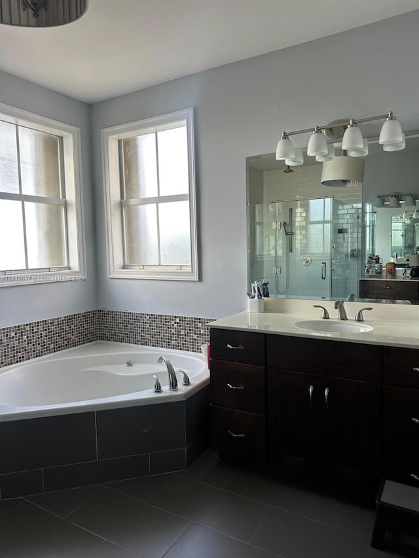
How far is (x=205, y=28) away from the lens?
2.34 metres

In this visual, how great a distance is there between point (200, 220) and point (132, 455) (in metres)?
1.70

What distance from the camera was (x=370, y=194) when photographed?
7.76ft

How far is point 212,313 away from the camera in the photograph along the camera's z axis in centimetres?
306

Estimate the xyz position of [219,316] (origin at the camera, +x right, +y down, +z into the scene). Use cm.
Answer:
(8, 29, 302)

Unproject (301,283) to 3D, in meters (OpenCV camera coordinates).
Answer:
(0.62, 0.03, 2.64)

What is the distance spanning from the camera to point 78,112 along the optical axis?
3.40 m

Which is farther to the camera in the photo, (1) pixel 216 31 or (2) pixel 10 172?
(2) pixel 10 172

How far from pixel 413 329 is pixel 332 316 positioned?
1.71 ft

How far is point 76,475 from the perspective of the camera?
216 centimetres

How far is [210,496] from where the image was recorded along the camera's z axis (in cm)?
205

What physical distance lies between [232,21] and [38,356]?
2.69m

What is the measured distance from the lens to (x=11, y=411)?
6.72 ft

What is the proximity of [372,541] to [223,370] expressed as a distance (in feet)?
3.42

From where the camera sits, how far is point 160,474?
2258 millimetres

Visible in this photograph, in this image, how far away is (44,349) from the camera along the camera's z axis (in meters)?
3.13

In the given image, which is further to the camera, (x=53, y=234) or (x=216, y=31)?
(x=53, y=234)

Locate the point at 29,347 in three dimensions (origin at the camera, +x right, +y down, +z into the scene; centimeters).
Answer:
(-138, 53, 301)

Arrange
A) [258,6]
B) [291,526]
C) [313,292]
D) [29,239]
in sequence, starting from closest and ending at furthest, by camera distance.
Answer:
[291,526], [258,6], [313,292], [29,239]

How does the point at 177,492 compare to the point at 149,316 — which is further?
the point at 149,316

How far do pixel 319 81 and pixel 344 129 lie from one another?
1.27 feet

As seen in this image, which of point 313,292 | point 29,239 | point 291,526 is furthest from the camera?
point 29,239

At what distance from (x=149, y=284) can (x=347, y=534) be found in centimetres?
223
